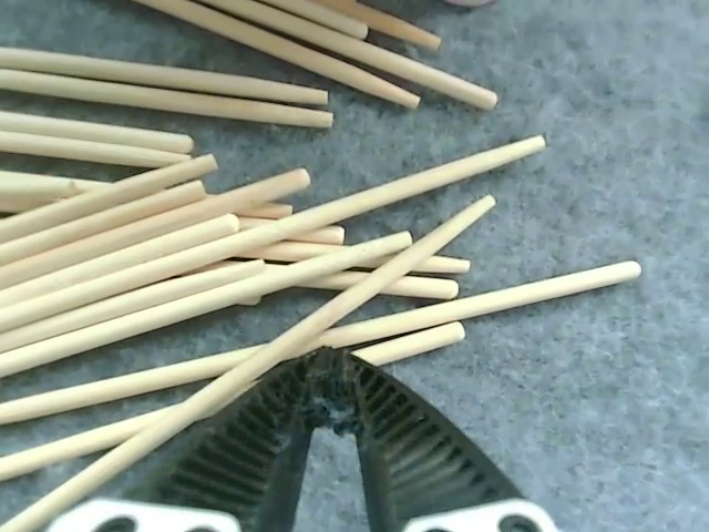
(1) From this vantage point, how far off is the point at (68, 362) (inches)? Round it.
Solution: 5 inches.
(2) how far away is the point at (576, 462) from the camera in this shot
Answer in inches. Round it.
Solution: 6 inches.
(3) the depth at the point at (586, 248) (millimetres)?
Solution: 154 millimetres.
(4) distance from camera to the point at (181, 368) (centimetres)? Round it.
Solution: 13 centimetres.
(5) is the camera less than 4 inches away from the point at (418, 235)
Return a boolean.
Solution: False
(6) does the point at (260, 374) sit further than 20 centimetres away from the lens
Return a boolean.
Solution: False
